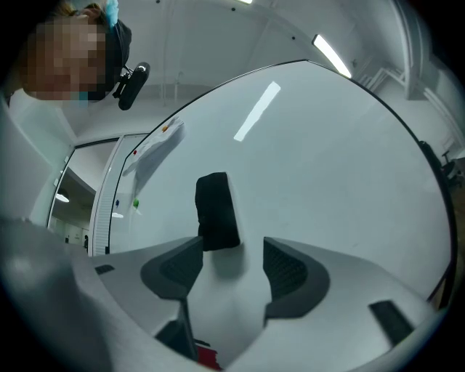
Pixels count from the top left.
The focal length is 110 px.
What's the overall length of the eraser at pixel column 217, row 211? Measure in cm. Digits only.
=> 10.6
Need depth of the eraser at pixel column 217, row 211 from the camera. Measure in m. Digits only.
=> 0.139
